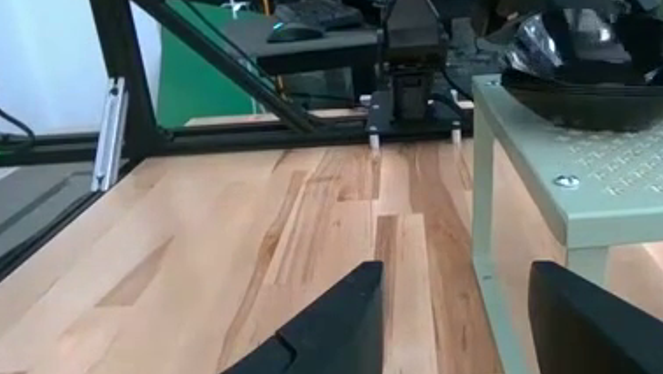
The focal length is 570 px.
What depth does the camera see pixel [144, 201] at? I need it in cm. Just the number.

65.1

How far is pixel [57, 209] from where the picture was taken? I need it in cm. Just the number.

65.7

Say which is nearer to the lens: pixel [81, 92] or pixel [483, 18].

pixel [483, 18]

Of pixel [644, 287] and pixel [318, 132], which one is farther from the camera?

pixel [318, 132]

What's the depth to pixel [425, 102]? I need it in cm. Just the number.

74.3

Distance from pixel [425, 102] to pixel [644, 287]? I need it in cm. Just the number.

41.4

